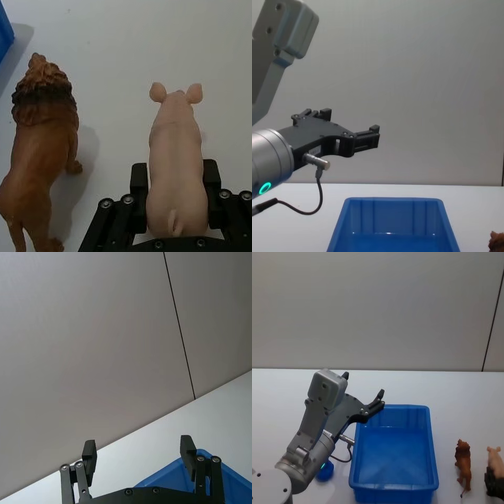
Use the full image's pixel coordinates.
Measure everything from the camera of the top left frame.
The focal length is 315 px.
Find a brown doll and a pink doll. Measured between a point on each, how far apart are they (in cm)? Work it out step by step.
Brown doll: pixel (40, 155), depth ≈ 15.4 cm
Pink doll: pixel (175, 158), depth ≈ 15.5 cm
Offset in the image plane ≈ 6.6 cm
Depth offset = 15.5 - 15.4 = 0.1 cm
Straight-line distance = sqrt(offset in the image plane^2 + depth offset^2) = sqrt(6.6^2 + 0.1^2) = 6.6 cm
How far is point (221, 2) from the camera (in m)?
0.326
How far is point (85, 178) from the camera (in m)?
0.197
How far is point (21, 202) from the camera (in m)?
0.141
